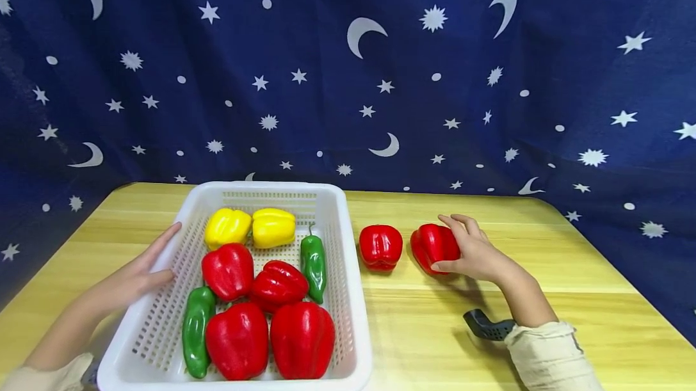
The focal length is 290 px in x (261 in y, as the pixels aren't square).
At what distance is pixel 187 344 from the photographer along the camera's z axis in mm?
358

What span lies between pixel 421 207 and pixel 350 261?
0.328m

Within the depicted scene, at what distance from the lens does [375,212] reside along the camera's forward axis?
0.668 metres

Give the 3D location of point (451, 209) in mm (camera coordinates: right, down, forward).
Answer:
(231, 34, 689)

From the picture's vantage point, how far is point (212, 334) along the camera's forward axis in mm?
342

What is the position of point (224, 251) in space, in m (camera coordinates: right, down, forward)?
(-0.182, 0.092, 0.424)

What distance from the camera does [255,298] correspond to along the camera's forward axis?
1.295 feet

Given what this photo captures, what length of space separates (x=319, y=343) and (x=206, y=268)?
0.196 meters

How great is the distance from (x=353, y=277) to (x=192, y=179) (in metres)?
0.465

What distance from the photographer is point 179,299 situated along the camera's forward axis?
38.9 centimetres

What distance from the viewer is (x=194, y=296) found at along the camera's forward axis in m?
0.406

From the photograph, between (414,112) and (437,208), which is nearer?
(414,112)

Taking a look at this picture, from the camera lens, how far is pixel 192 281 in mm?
429

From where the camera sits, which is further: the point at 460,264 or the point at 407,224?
the point at 407,224

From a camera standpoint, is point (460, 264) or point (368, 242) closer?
point (460, 264)

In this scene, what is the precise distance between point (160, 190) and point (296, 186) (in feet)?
1.130

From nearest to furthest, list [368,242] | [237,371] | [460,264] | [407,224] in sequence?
1. [237,371]
2. [460,264]
3. [368,242]
4. [407,224]

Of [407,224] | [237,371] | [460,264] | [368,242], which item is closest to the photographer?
[237,371]

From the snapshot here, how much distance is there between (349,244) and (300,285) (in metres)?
0.095

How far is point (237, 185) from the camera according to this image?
51.6 cm

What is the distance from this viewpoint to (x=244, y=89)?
1.592 ft

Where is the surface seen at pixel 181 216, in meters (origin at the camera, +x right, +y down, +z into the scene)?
(-0.255, 0.036, 0.431)

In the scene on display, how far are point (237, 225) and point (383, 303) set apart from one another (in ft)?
0.891
